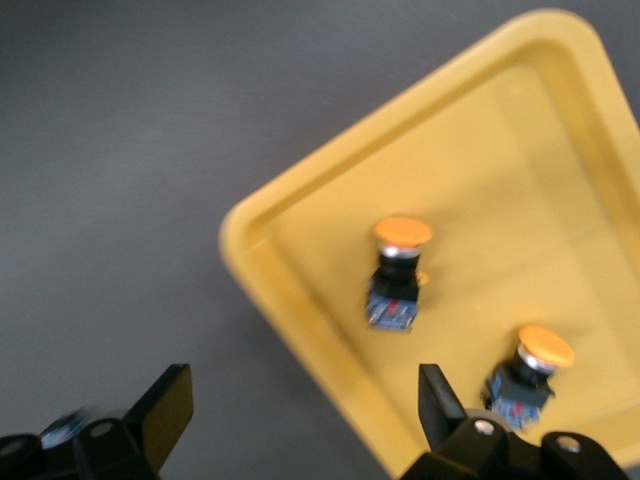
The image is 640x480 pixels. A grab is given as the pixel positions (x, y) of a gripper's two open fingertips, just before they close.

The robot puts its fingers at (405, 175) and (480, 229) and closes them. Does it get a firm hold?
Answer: No

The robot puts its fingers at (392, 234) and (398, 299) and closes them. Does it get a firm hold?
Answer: No

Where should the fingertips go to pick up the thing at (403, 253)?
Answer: [[359, 262], [430, 273]]

